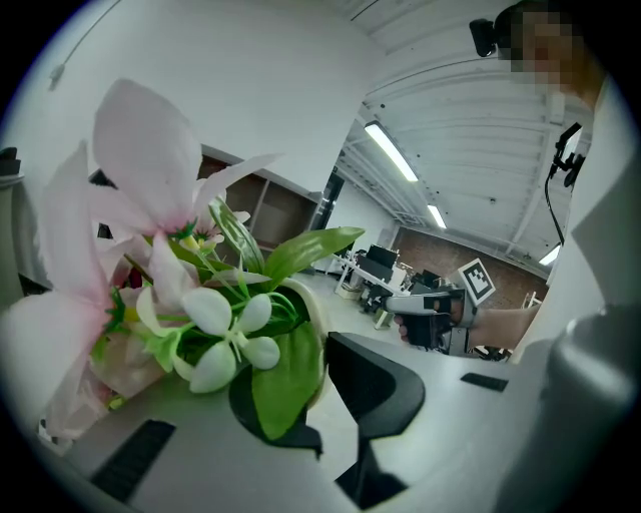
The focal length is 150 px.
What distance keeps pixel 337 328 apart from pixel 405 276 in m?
1.359

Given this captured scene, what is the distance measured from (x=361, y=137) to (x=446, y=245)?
13.202 feet

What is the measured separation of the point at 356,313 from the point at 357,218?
2.727m

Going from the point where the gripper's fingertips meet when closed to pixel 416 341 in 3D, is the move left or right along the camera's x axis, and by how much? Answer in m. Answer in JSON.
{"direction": "right", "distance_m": 0.166}

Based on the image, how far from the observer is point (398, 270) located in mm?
2349

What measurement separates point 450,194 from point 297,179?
3.280 m

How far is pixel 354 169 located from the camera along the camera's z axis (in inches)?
132.59

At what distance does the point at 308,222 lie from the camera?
0.726 m

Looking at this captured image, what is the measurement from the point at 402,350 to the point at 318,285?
3.383 meters

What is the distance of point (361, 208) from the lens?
4.239m

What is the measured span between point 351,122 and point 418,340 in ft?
3.799

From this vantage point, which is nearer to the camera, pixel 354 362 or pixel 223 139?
pixel 354 362

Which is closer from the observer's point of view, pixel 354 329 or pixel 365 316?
pixel 354 329

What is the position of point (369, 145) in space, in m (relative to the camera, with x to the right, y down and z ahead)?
(0.855, -1.954, 2.205)

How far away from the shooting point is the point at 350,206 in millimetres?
4032

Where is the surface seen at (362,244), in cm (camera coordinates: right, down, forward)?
(135.5, -41.9, 473.8)

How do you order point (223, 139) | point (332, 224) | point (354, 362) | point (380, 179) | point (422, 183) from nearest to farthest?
point (354, 362), point (223, 139), point (422, 183), point (380, 179), point (332, 224)

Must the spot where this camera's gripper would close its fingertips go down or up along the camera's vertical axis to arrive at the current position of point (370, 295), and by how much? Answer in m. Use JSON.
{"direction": "down", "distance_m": 0.729}

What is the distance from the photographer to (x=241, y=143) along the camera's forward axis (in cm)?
54.4

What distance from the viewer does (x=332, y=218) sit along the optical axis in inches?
152.87

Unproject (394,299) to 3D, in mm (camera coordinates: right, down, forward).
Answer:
(119, 66, 225)

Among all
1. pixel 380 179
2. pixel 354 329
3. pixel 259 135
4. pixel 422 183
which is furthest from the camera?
pixel 380 179

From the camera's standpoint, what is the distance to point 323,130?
2.324 feet

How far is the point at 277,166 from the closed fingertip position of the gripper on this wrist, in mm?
786

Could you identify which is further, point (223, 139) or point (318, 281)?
point (318, 281)

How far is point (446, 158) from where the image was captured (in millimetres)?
1620

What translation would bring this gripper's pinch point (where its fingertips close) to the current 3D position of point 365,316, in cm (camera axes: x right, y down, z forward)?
(83.9, 103.8, 255.7)
